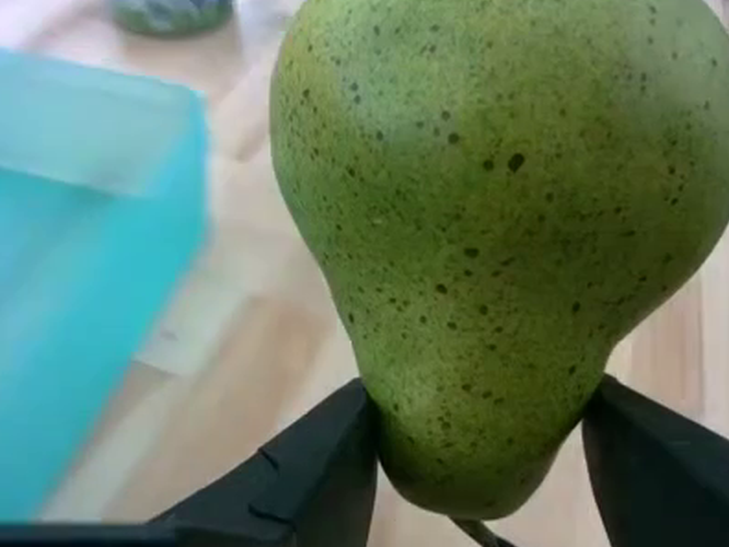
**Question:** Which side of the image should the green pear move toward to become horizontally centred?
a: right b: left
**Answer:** b

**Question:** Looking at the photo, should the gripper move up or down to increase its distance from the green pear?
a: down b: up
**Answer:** a

